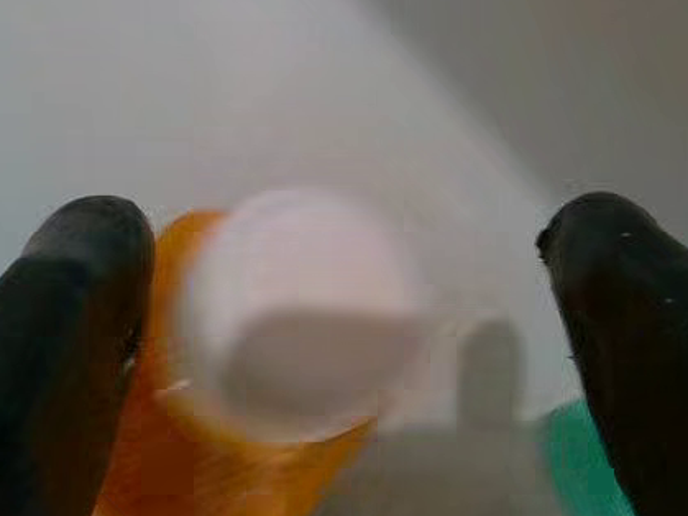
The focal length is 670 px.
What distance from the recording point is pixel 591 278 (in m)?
0.086

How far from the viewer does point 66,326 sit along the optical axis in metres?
0.065

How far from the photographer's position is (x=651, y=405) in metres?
0.076

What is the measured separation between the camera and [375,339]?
10.7 cm

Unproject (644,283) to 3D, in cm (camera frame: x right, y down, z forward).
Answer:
(3.3, 0.3, 7.7)

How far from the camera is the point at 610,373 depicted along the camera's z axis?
0.084 meters

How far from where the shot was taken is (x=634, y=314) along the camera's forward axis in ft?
0.252

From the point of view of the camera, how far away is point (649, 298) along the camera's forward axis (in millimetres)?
75

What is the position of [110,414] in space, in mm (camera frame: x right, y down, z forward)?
(-27, 18, 78)

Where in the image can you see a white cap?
(289, 311)

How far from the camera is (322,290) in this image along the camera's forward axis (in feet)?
0.342
